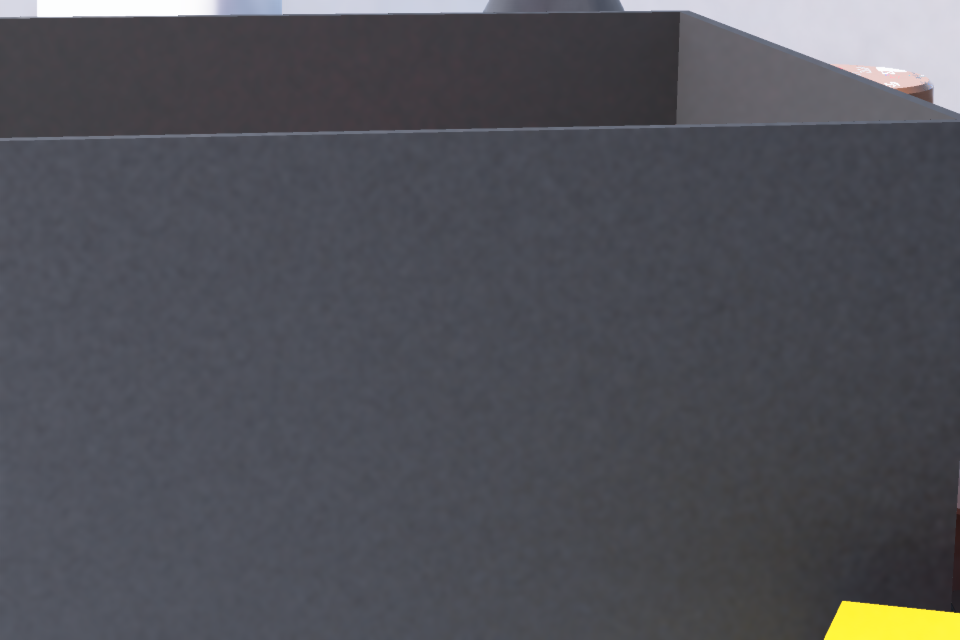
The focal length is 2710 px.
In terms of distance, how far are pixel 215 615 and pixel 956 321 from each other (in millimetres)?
217

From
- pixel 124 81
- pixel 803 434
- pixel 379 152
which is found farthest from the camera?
pixel 124 81

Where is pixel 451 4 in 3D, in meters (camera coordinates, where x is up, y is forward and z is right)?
(0.589, 5.070, -0.053)

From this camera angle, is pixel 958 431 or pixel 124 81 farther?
pixel 124 81

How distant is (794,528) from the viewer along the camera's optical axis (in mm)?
749

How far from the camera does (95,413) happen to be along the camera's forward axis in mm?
696

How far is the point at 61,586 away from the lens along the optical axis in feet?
2.31

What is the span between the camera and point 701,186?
0.72 metres

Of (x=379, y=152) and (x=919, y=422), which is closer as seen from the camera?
(x=379, y=152)

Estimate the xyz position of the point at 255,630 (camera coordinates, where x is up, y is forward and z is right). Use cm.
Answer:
(-8.2, 71.9, -6.0)

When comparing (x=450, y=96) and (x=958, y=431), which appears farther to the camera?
(x=450, y=96)

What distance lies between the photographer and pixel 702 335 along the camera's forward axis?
730mm

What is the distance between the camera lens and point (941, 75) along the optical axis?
4709mm

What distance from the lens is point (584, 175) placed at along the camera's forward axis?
71.2 cm

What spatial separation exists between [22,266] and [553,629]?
0.18 m

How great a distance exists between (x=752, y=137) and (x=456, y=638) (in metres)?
0.16

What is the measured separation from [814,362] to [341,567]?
140 millimetres

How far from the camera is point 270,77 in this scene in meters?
0.95

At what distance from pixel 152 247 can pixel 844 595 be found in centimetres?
21.9

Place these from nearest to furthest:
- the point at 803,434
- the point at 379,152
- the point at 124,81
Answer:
the point at 379,152 → the point at 803,434 → the point at 124,81

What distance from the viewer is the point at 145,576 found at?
709mm

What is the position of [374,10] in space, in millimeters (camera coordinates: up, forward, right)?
(559, 4904, -191)

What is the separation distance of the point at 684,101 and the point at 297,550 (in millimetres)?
317
